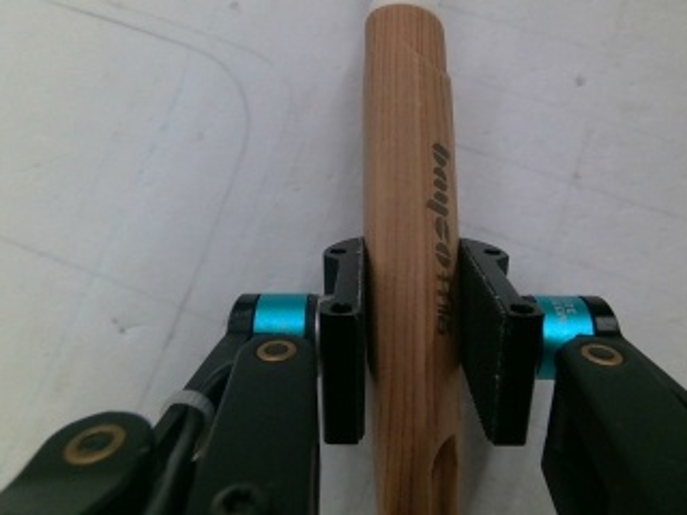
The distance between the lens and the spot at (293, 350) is 7 cm.
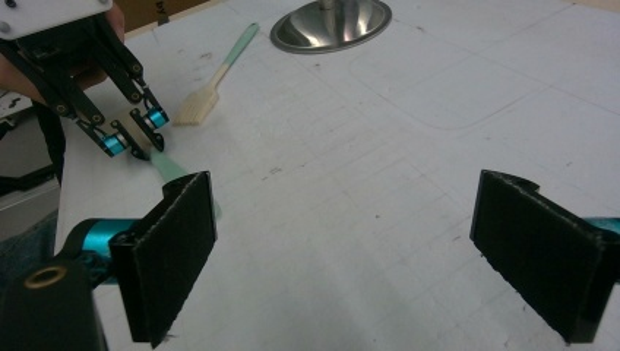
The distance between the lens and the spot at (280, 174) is 23 cm.
